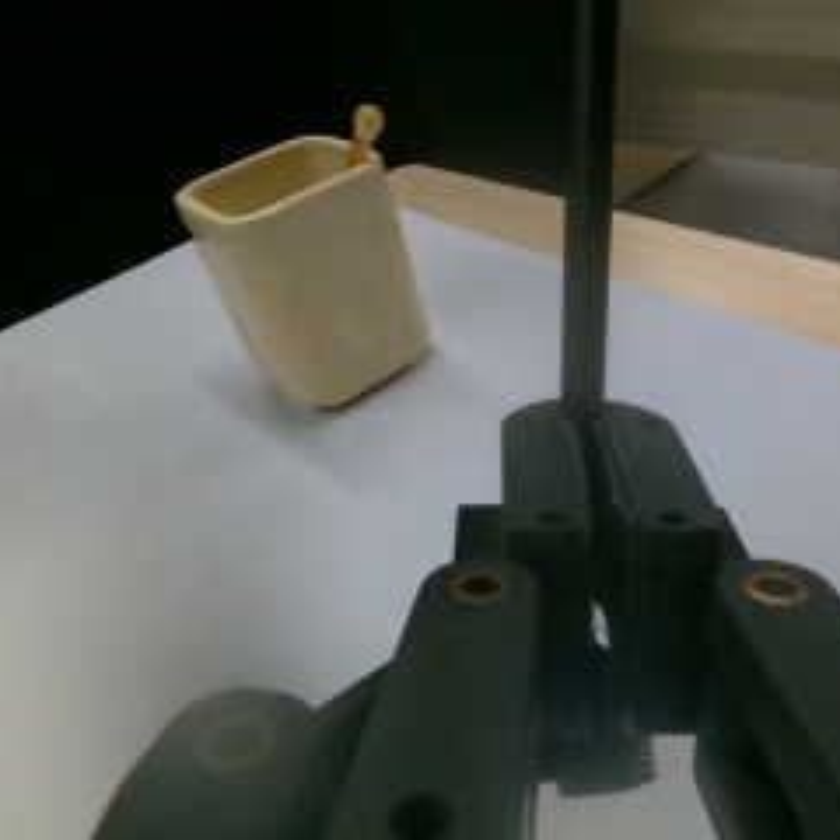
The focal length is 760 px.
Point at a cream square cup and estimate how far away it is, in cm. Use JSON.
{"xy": [306, 271], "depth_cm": 33.9}
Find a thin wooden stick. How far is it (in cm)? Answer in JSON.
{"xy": [365, 134], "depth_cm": 33.3}
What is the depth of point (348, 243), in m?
0.346
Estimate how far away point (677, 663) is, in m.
0.082
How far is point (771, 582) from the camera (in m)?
0.074
